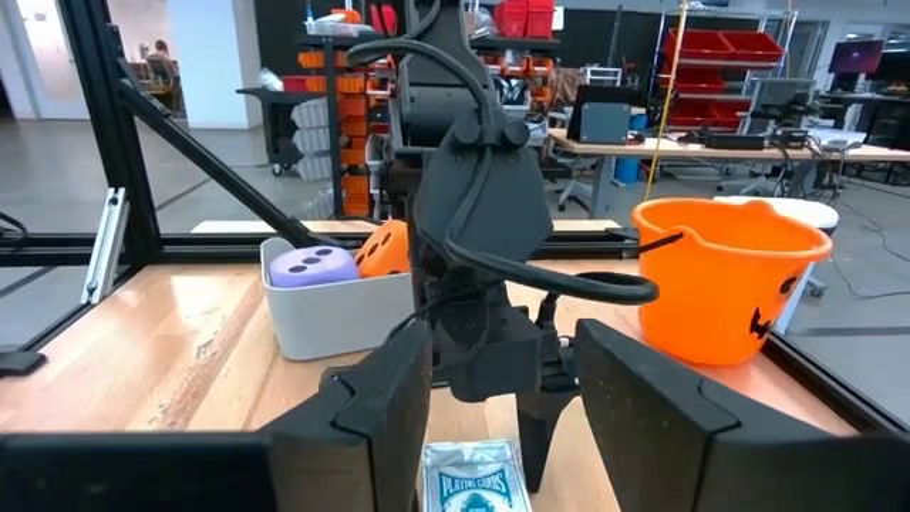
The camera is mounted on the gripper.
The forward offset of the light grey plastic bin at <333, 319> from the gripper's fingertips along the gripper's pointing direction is 0.283 m.
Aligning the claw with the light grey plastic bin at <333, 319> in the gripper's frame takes 0.125 m left and 0.146 m down.
